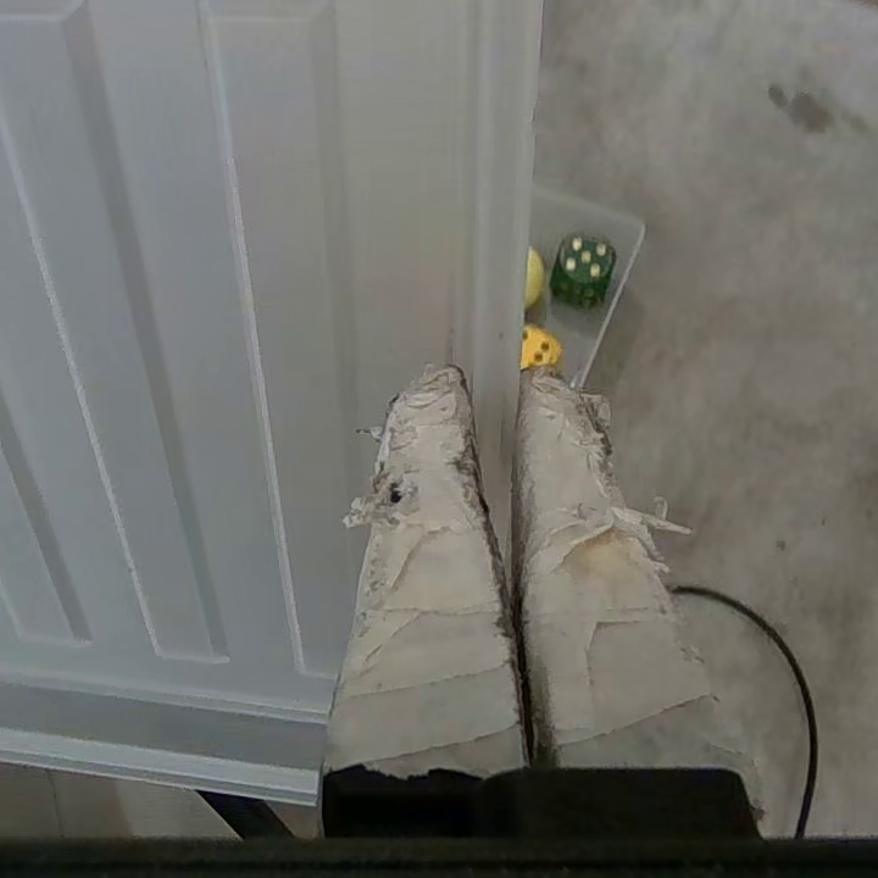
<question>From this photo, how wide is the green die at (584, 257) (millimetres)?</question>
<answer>Approximately 51 millimetres.</answer>
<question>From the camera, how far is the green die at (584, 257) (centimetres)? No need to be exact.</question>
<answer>It's about 69 centimetres away.</answer>
